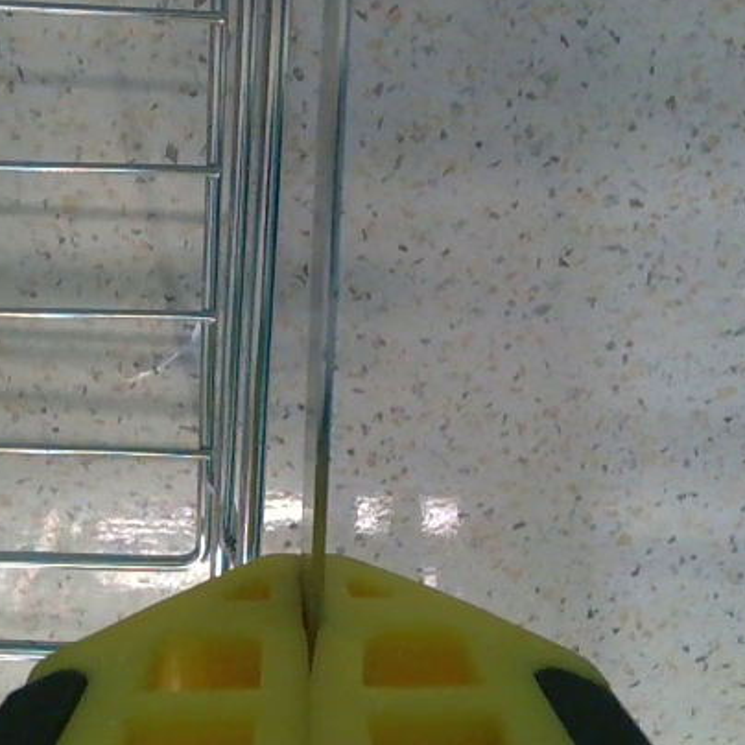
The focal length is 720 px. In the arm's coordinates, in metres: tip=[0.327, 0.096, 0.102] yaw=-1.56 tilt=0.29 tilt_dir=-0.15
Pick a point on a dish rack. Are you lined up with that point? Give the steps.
Dish rack: at (240, 21)
Spot straight below the gripper: (289, 400)
Offset right in the image ≈ -0.009 m
Offset up in the image ≈ 0.089 m
Image right, in the arm's axes = (cos(yaw), sin(yaw)) = (cos(-1.56), sin(-1.56)) = (0.011, -1.000)
Image up, in the arm's axes = (-sin(yaw), cos(yaw)) = (1.000, 0.011)
Move = offset right * image right + offset up * image up = -0.009 * (0.011, -1.000) + 0.089 * (1.000, 0.011) = (0.089, 0.010) m
New position = tip + move = (0.327, 0.096) + (0.089, 0.010) = (0.416, 0.106) m
Length of the move = sqrt(0.089^2 + 0.010^2) = 0.090 m
Lined up (within 0.02 m)? 0.090 >= 0.02, so no
